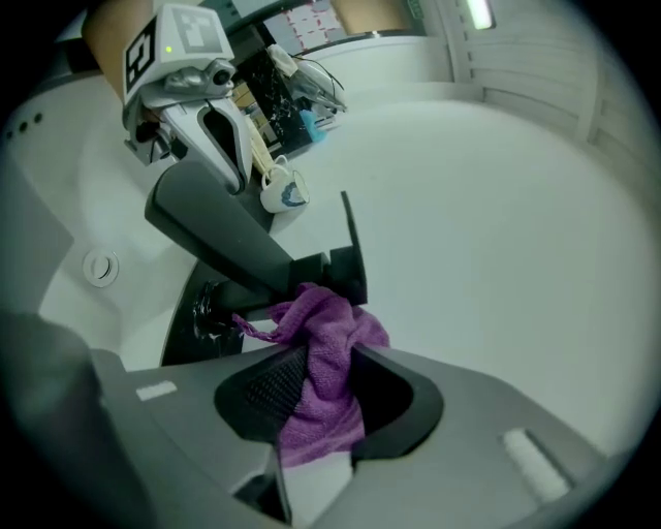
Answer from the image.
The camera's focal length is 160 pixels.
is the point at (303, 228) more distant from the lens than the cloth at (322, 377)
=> yep
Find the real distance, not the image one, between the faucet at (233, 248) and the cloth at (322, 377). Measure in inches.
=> 3.7 inches
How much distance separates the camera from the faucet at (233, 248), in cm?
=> That's 8.0 centimeters.
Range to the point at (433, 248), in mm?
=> The point at (433, 248) sits about 178 millimeters away.
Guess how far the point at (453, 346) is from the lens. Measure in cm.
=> The depth is 11.3 centimeters.
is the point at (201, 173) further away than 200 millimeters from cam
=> nope
